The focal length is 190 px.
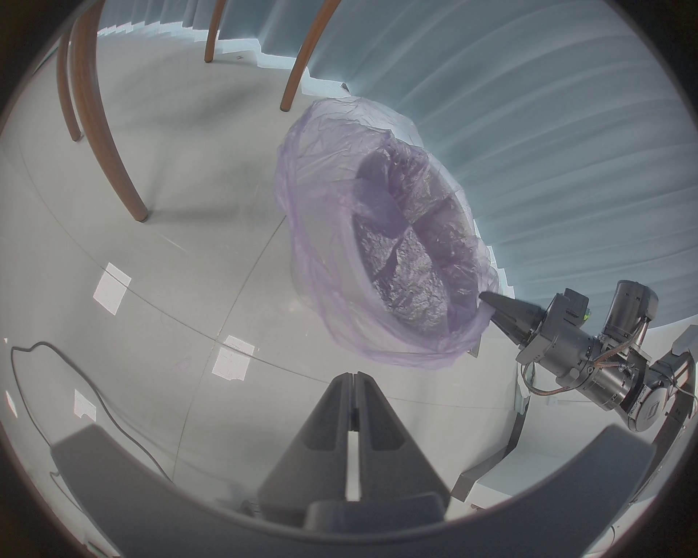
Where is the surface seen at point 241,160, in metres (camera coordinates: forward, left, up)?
(0.314, 0.221, 0.245)

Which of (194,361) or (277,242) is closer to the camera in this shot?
(194,361)

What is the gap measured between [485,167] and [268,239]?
0.751m

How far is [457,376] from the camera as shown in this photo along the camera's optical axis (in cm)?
59.3

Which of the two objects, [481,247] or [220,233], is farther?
[220,233]

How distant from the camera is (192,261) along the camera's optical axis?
0.845 ft

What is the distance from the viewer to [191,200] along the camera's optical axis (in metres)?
0.262

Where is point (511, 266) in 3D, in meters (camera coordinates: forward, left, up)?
(0.847, -0.902, 0.074)

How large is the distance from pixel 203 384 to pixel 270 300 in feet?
0.606

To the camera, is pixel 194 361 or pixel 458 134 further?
pixel 458 134

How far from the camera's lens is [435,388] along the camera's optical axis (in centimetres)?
52.0

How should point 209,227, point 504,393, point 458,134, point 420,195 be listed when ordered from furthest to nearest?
1. point 504,393
2. point 458,134
3. point 209,227
4. point 420,195

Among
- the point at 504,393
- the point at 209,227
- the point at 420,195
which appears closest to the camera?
the point at 420,195

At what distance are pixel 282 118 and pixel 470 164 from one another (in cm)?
59.7

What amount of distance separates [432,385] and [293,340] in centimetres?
46.3

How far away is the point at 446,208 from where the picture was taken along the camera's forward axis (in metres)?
0.233

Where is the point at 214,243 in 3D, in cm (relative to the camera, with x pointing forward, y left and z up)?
(28.2, 23.4, 6.4)

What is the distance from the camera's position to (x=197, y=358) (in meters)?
0.238

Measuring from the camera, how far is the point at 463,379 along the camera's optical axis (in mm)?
616

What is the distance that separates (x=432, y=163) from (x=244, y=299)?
1.144 feet

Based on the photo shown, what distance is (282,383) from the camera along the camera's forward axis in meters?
0.302

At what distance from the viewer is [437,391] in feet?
1.715

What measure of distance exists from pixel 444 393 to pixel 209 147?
936mm
